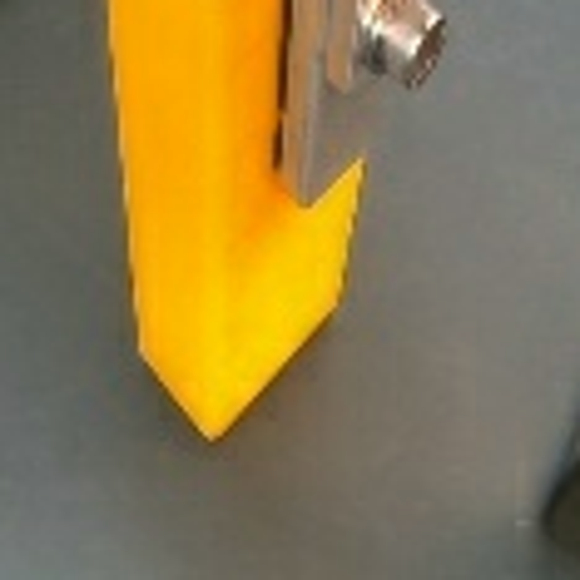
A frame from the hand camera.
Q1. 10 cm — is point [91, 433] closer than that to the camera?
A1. No

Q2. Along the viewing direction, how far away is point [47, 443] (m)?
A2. About 0.186 m

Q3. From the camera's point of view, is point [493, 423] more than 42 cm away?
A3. No

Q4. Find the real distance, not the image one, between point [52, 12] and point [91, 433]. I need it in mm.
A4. About 118 mm

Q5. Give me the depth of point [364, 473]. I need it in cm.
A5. About 19.2 cm

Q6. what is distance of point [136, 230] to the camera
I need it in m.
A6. About 0.169 m

